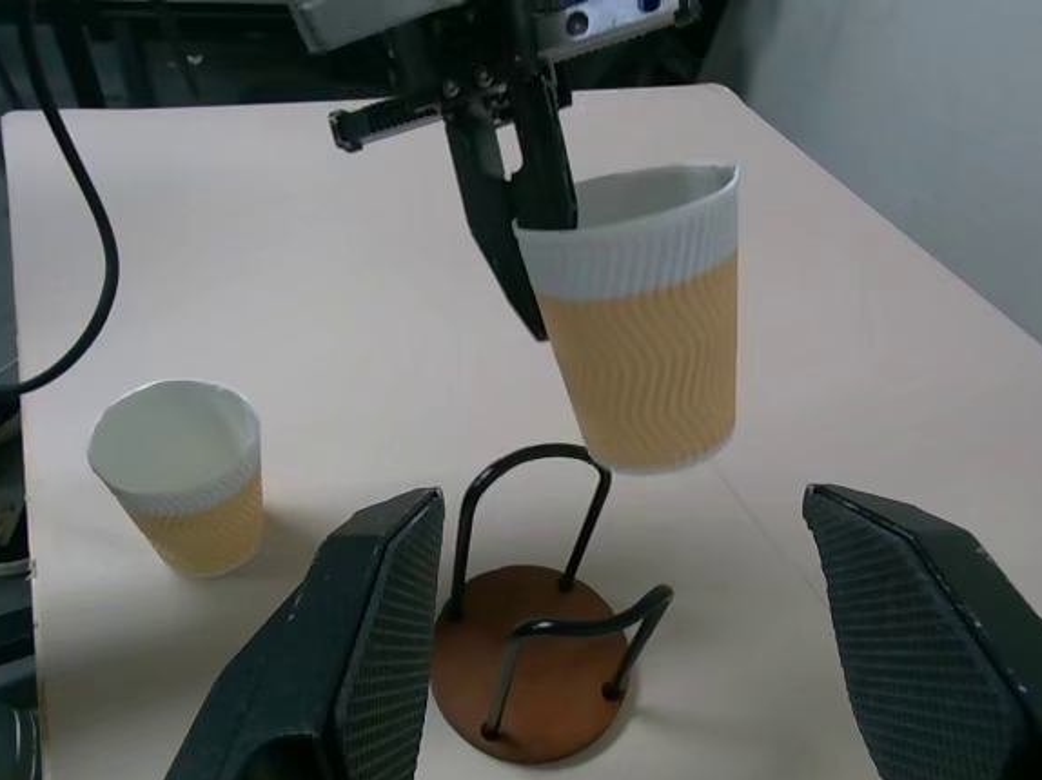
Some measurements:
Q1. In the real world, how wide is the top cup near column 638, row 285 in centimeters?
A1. 6.2 centimetres

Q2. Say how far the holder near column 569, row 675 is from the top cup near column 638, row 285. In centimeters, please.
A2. 23.1 centimetres

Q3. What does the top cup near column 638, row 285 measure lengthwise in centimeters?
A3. 10.0 centimetres

